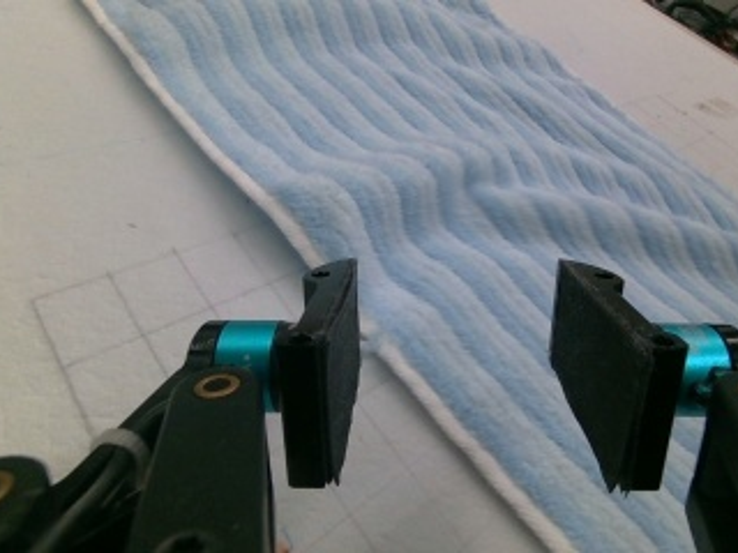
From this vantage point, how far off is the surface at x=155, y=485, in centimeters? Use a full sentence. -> Looking through the camera, the surface at x=155, y=485 is about 5.4 cm away.
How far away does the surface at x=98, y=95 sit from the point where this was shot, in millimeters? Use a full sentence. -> The surface at x=98, y=95 has a depth from the camera of 204 mm.
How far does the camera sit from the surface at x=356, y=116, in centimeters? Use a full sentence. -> The z-distance from the camera to the surface at x=356, y=116 is 23.8 cm.
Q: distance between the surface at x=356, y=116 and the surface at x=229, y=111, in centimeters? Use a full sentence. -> In the real scene, the surface at x=356, y=116 and the surface at x=229, y=111 are separated by 5.7 cm, point to point.
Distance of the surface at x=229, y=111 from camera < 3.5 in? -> No.
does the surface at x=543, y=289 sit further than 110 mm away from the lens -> Yes.
